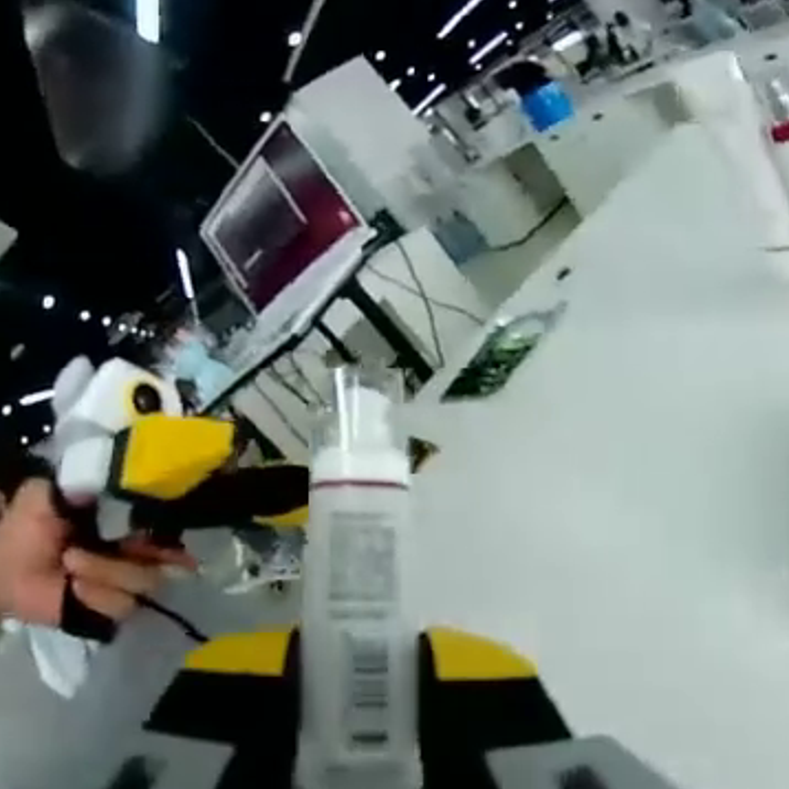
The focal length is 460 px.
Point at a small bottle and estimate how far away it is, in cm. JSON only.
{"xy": [358, 748], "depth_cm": 8.7}
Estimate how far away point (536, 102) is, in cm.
230.9
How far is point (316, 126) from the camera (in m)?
4.013
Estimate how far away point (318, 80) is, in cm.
385.4
